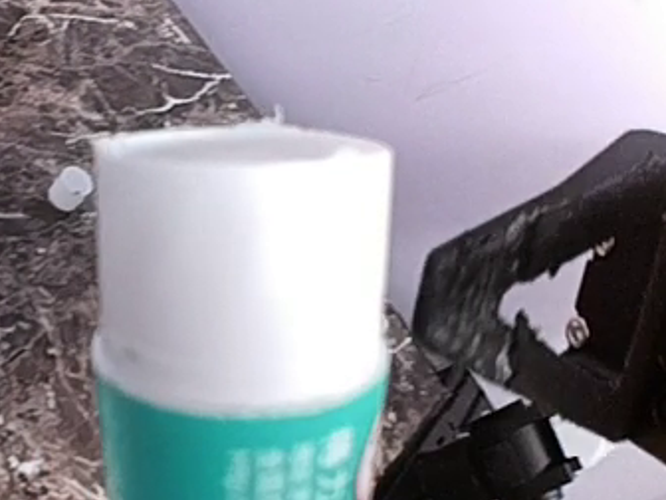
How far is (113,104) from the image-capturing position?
551mm

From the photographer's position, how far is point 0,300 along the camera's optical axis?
36.9 cm

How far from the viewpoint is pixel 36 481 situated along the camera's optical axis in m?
0.324

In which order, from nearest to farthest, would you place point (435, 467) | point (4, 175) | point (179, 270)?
point (179, 270) < point (4, 175) < point (435, 467)

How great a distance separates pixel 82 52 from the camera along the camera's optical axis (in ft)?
1.833

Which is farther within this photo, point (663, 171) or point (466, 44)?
point (466, 44)

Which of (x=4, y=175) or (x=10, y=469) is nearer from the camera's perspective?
(x=10, y=469)

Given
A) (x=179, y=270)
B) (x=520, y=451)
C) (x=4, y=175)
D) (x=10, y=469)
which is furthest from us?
(x=520, y=451)

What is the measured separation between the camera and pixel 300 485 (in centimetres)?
4.5

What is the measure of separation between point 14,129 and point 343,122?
0.407 metres

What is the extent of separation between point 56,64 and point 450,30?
399 millimetres

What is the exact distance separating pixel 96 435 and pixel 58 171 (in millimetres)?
200

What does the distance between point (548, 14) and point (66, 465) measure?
59.8 centimetres

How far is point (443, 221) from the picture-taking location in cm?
75.0

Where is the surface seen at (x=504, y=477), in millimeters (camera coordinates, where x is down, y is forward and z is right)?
(171, 500, 137)

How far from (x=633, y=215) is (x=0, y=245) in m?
0.372

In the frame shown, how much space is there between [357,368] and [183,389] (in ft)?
0.038

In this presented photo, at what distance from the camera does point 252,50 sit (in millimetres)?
799

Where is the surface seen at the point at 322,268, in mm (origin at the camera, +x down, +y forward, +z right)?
(1, 42, -1)

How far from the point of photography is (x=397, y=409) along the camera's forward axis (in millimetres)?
626

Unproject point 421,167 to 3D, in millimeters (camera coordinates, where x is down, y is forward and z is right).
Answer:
(-91, 746, 98)

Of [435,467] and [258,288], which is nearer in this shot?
[258,288]

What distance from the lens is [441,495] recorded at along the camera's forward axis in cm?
54.5
